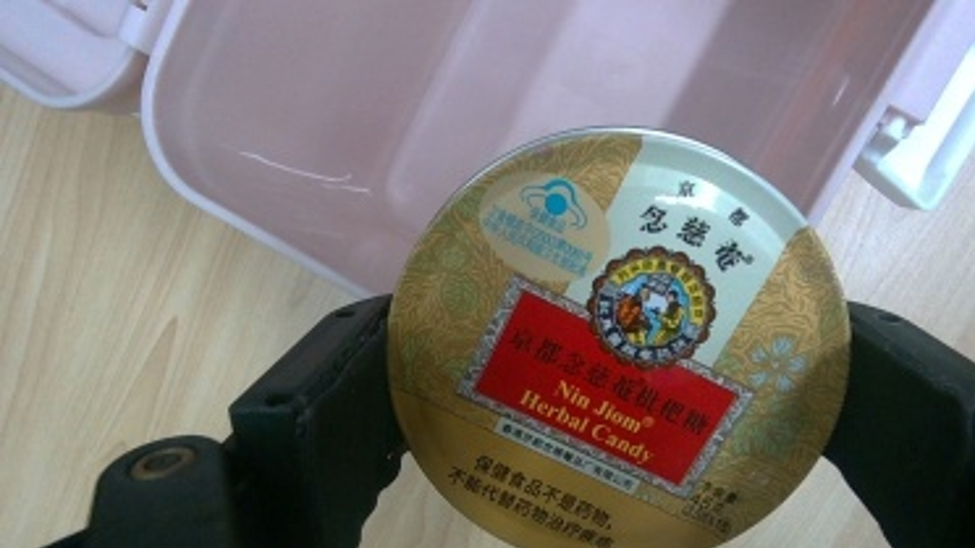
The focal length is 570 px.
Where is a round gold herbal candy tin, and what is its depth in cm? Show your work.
Location: (619, 344)
Endpoints: (389, 347), (847, 347)
Size in the image = 847 - 389 = 458 px
Actual size ≈ 6.9 cm
Distance = focal length · actual size / size in the image = 570 · 6.9 / 458 = 8.6 cm
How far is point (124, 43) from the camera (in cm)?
13.8
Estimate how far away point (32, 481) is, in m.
0.301
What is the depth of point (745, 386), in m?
0.085
